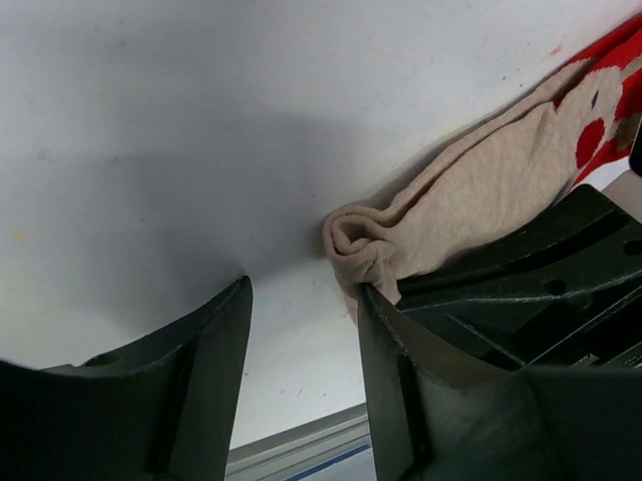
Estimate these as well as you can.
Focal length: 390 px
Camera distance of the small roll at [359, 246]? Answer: 149 mm
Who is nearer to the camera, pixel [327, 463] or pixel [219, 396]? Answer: pixel [219, 396]
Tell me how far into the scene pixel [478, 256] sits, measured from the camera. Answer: 184 mm
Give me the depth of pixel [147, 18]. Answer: 84 mm
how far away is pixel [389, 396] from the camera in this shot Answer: 82 mm
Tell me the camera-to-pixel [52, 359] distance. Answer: 129 mm
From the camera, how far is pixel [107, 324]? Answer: 131 mm
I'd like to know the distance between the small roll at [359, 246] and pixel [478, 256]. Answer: 70 mm
